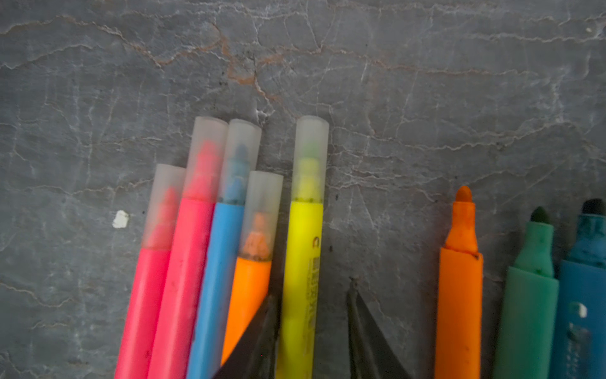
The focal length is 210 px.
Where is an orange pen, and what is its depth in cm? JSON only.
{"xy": [461, 261], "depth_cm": 8.6}
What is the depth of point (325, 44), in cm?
11.1
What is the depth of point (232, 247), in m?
0.09
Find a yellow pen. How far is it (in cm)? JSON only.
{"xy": [304, 242], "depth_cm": 8.9}
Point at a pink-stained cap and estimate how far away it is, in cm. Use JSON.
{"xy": [169, 178], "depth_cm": 9.7}
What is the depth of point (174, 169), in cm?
9.7
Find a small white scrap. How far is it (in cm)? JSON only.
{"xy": [121, 220], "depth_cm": 10.9}
